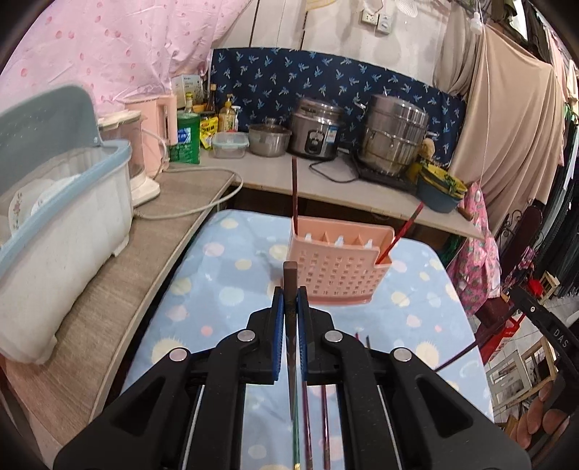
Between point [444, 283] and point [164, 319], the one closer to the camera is point [164, 319].
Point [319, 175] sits 0.822 meters from the camera.
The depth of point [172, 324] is 0.316 meters.
